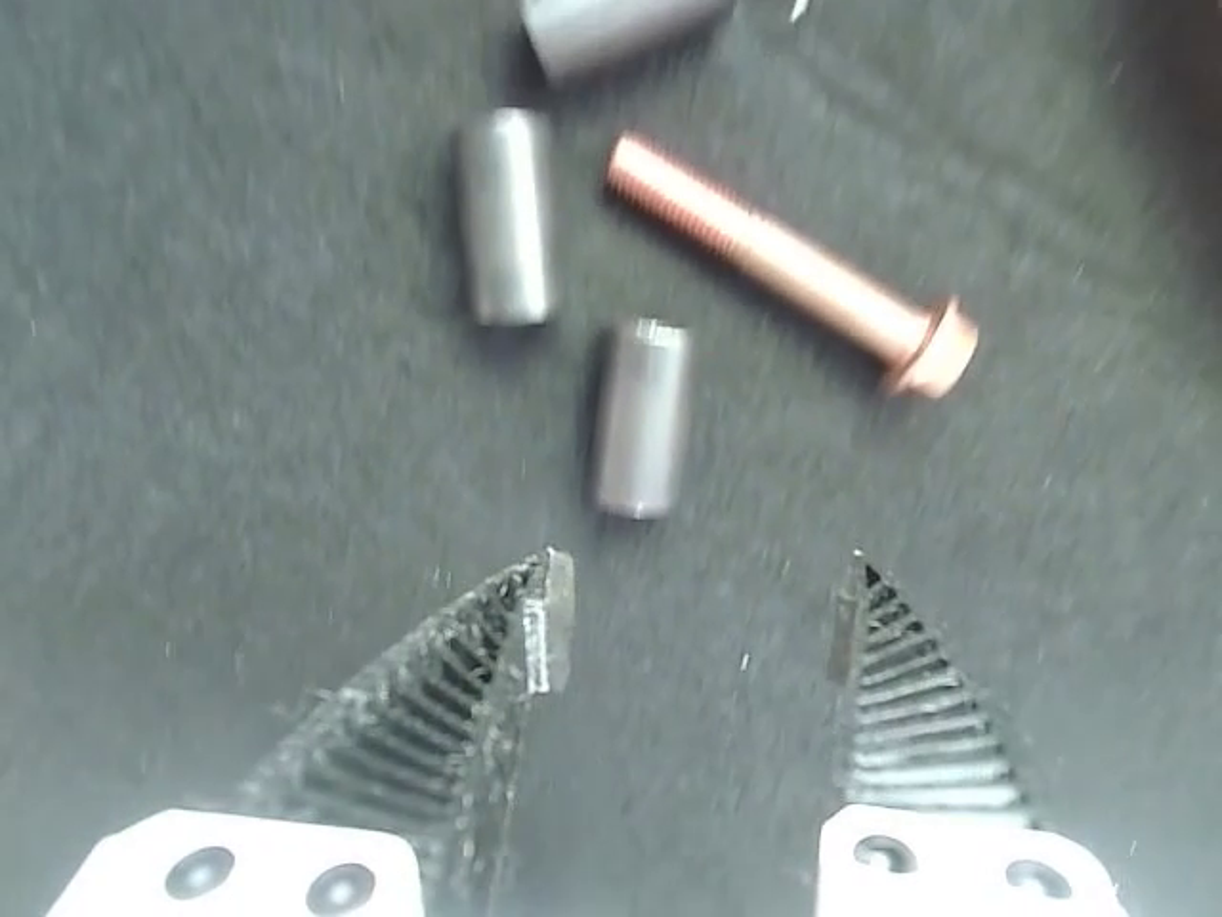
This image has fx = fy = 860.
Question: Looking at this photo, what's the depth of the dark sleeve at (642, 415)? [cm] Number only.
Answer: 17.8

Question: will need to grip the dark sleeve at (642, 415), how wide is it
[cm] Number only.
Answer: 1.9

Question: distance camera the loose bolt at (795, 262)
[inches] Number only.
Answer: 6.5

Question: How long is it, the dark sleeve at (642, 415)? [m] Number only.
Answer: 0.042

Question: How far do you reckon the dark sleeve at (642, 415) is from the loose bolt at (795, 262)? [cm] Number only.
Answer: 4.2

